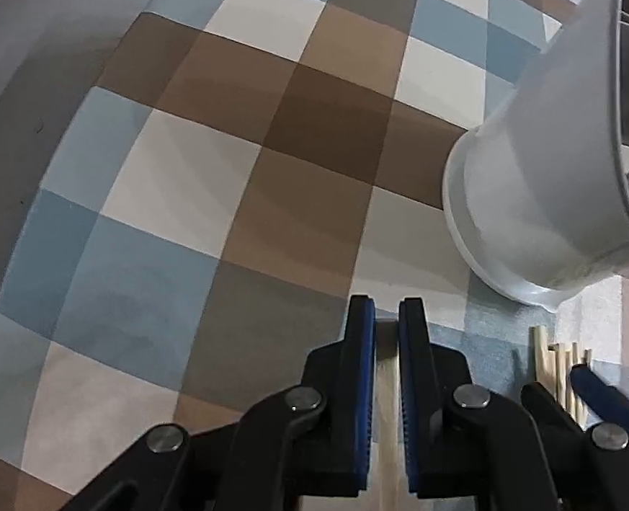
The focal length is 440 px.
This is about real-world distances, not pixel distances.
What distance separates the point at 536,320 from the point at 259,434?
209 mm

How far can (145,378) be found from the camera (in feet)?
0.589

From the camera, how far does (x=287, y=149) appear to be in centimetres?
22.8

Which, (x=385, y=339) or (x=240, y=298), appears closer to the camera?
(x=385, y=339)

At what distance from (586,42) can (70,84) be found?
685 mm

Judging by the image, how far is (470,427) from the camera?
0.071 m

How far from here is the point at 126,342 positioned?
18.2 centimetres

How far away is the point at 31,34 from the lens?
1.898 ft

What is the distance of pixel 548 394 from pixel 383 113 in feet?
0.592

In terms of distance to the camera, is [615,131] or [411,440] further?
[615,131]

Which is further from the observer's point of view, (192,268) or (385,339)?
(192,268)

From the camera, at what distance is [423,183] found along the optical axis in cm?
24.1

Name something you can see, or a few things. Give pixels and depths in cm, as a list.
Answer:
- single pale chopstick [387, 491]: 13.2 cm
- white utensil holder [535, 174]: 15.6 cm
- checkered tablecloth [254, 116]: 23.0 cm

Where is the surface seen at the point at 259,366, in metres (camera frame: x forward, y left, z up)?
(0.192, 0.025, -0.049)

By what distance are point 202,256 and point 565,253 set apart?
0.161 metres

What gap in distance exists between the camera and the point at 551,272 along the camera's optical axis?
7.23 inches

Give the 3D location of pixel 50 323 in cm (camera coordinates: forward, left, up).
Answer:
(17.5, 12.1, -3.4)

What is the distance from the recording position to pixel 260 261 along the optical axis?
207 mm
